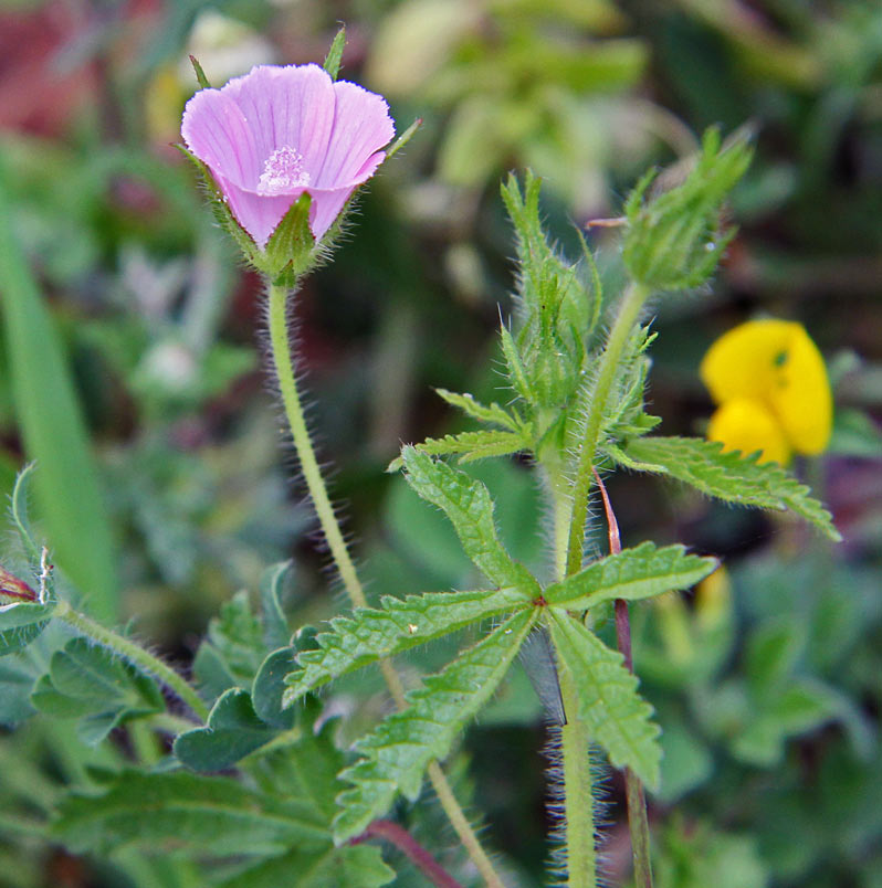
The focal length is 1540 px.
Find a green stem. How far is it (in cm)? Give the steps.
Position in the image: (307, 445)
Endpoints: (270, 286), (356, 606)
Size in pixels = sqrt((356 - 270)**2 + (606 - 286)**2) = 331 px
Real size ~ 3.7 cm
Distance from the camera = focal length * real size / size in pixels = 1540 * 3.7 / 331 = 17.2 cm
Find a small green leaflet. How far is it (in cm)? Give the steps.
Position in the image: (394, 631)
Endpoints: (287, 677), (522, 591)
Size in pixels = sqrt((522 - 287)**2 + (677 - 591)**2) = 250 px
Real size ~ 2.5 cm
Distance from the camera = focal length * real size / size in pixels = 1540 * 2.5 / 250 = 15.4 cm
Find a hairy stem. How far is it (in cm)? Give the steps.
Position in the image: (596, 419)
Endpoints: (567, 573), (633, 282)
Size in pixels = sqrt((633 - 567)**2 + (573 - 282)**2) = 298 px
Real size ~ 3.1 cm
Distance from the camera = focal length * real size / size in pixels = 1540 * 3.1 / 298 = 16.0 cm
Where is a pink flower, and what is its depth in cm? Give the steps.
Position in the image: (287, 143)
Endpoints: (188, 145), (391, 138)
Size in pixels = sqrt((391 - 188)**2 + (145 - 138)**2) = 203 px
Real size ~ 2.2 cm
Distance from the camera = focal length * real size / size in pixels = 1540 * 2.2 / 203 = 16.7 cm
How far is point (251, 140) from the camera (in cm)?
17.1
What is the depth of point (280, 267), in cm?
16.5
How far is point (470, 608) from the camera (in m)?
0.160
